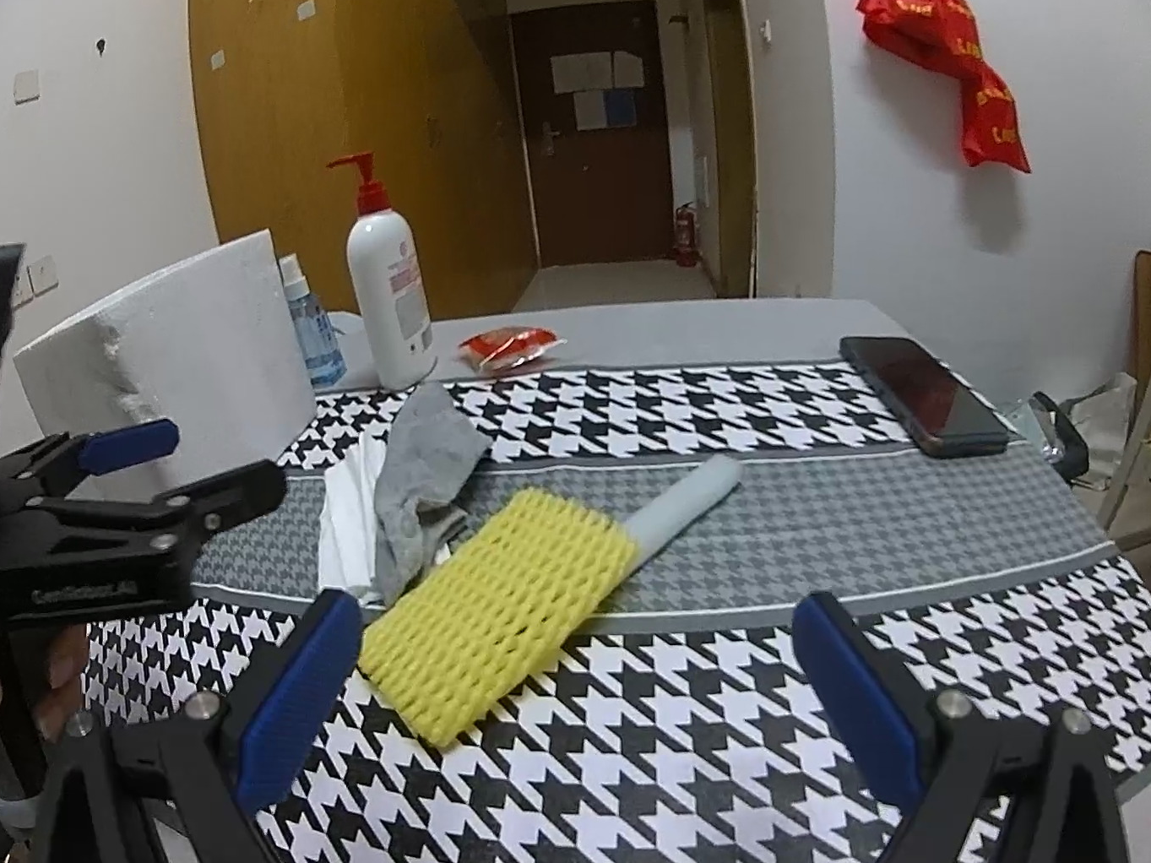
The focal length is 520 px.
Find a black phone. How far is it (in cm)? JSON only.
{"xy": [943, 416], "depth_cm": 27.4}
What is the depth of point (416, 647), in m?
0.17
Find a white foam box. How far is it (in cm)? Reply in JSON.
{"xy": [197, 344], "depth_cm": 25.5}
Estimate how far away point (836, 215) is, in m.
1.08
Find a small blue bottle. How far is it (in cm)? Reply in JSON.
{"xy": [319, 344], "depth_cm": 43.2}
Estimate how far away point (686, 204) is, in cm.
343.7
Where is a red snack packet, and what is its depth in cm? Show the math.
Position in the image: (497, 352)
Edge pixels: (468, 360), (554, 333)
Size in pixels = sqrt((554 - 468)^2 + (360 - 333)^2) = 90 px
Physical size: about 7.5 cm
Distance = focal length * physical size / size in pixels = 520 * 7.5 / 90 = 43.3 cm
